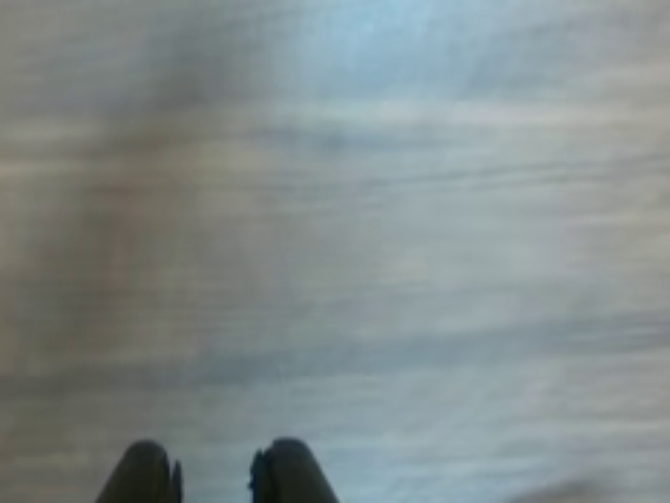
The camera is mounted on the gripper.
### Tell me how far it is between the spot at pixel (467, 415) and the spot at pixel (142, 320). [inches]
roughly 4.0 inches

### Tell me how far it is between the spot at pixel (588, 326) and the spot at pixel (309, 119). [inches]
roughly 4.0 inches

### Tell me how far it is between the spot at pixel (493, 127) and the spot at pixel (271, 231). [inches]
roughly 2.8 inches

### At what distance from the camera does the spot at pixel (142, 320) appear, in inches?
Roughly 11.0 inches.

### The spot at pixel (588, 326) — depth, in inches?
Maybe 11.4 inches.

